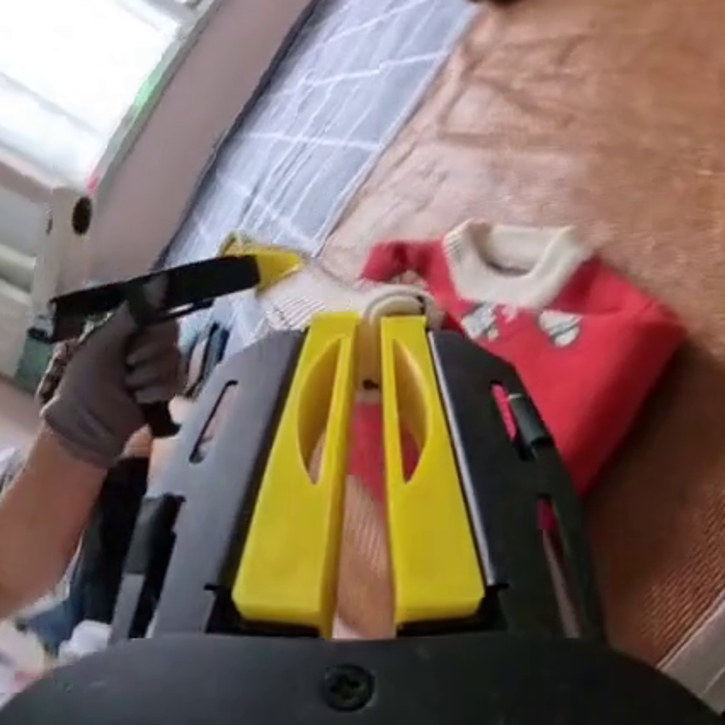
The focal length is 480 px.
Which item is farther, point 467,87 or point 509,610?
point 467,87

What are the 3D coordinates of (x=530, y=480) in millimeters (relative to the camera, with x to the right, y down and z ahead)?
(28, 20, 76)

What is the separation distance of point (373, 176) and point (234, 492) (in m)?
0.637

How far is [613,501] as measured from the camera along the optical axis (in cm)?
23.2

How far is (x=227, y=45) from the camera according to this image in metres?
1.621

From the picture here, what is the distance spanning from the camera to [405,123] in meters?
0.637

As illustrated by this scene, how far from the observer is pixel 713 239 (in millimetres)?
234

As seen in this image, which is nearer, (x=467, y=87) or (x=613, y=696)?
(x=613, y=696)

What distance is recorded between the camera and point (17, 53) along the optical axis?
1495mm

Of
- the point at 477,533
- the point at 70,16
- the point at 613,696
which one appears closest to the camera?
the point at 613,696

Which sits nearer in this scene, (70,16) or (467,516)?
(467,516)

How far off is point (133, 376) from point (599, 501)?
31.7 centimetres

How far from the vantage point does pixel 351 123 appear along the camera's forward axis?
80.9 centimetres

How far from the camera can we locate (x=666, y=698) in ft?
0.140

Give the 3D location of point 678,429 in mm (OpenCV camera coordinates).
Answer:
(166, 38, 219)

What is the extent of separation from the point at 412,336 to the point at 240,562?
0.063 metres

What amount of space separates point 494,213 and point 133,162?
5.877ft

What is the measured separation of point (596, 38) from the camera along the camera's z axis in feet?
1.226

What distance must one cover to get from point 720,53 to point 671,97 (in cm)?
5.9

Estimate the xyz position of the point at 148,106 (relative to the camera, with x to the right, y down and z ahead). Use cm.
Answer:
(-86.0, -99.4, 162.1)

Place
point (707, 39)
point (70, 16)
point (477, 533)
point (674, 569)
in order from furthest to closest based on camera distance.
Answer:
1. point (70, 16)
2. point (707, 39)
3. point (674, 569)
4. point (477, 533)

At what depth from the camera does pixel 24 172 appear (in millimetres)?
1527

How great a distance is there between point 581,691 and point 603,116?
1.386 feet
